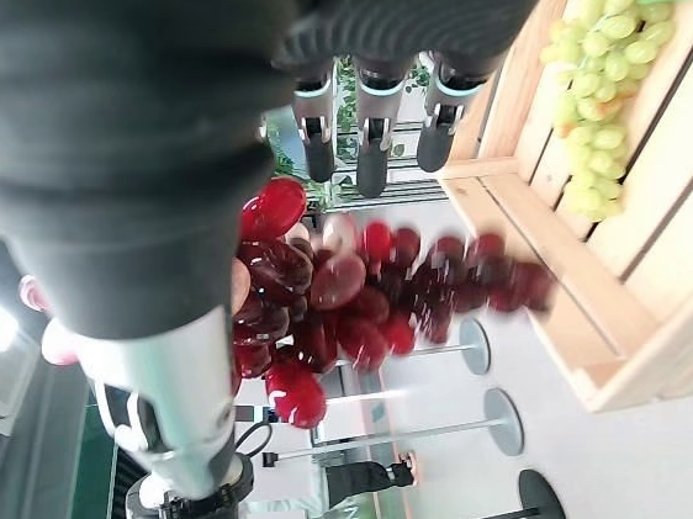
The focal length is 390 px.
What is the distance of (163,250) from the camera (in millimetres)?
63

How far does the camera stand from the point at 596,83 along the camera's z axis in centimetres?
35.7

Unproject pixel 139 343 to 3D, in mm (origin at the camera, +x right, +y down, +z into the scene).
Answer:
(-41, 17, 74)

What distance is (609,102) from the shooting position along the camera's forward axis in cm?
36.3

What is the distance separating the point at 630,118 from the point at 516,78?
166 mm

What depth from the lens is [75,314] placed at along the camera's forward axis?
2.71 inches

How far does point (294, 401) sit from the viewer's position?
15.1 cm

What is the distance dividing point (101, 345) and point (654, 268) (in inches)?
16.88

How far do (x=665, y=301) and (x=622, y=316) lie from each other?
3.4cm

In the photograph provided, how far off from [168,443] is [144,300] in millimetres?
60

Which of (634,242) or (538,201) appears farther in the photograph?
(538,201)

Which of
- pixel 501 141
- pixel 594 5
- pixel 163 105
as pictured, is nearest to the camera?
pixel 163 105

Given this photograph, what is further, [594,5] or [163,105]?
[594,5]

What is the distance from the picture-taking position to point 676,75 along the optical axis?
32.2 centimetres

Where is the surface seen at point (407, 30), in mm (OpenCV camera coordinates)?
(12, -44, 77)

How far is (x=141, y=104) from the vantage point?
0.158ft

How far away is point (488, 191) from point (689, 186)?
0.226 m

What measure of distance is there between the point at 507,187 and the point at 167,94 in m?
0.543

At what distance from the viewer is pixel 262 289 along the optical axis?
14.7cm

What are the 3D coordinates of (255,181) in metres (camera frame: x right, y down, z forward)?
(-0.016, -0.013, 0.066)

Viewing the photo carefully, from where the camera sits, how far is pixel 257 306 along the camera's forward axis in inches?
5.66

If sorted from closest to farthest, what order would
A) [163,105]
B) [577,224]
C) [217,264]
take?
[163,105] < [217,264] < [577,224]

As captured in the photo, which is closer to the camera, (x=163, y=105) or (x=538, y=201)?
(x=163, y=105)
